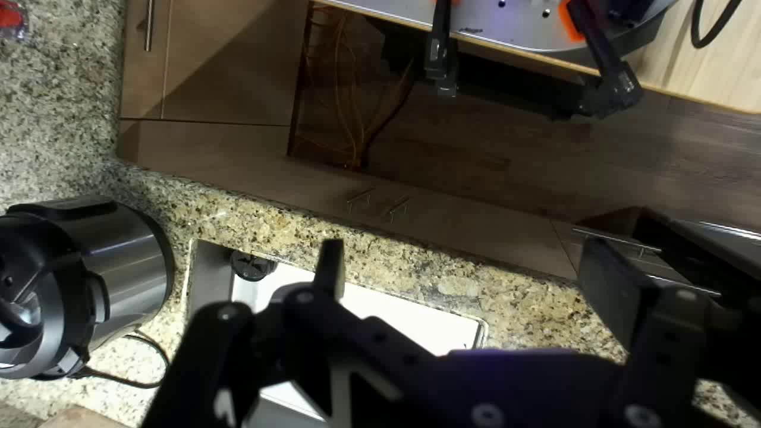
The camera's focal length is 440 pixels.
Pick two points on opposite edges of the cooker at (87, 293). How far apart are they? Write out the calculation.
Real size ≈ 25.7 cm
Edge pixels: (87, 196), (87, 362)
Size in pixels = 362 − 196 = 166 px
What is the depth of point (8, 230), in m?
0.55
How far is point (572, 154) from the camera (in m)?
1.31
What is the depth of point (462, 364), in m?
0.09
